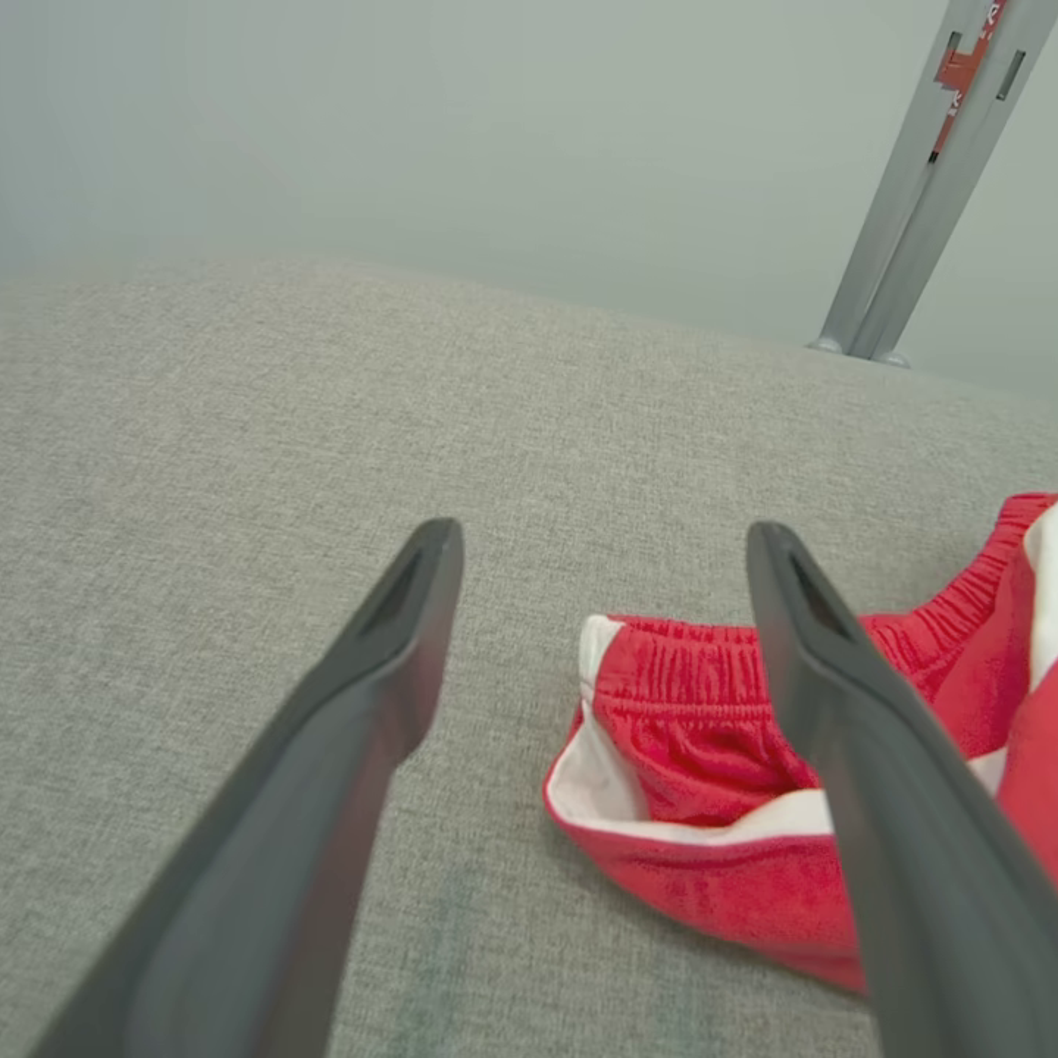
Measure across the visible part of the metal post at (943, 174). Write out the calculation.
True size ≈ 7.7 cm
Endpoints: (891, 152), (973, 188)
Size in pixels = √((973 - 891)² + (188 - 152)²) = 90 px
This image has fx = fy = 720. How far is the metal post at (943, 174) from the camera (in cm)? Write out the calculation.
Depth = focal length · true size / size in pixels = 720 · 7.7 / 90 = 61.6 cm
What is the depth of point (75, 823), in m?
0.16
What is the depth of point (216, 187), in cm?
69.3
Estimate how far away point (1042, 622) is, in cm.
16.3
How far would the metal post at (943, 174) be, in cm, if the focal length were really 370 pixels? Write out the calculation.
Depth = focal length · true size / size in pixels = 370 · 7.7 / 90 = 31.7 cm
